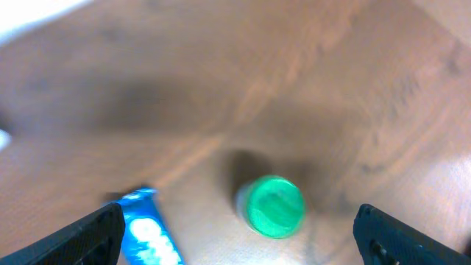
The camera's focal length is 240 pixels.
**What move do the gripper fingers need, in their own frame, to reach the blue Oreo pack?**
0.110 m left, 0.184 m down and 0.133 m forward to reach the blue Oreo pack.

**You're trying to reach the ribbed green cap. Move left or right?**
Right.

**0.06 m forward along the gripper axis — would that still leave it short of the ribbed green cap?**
yep

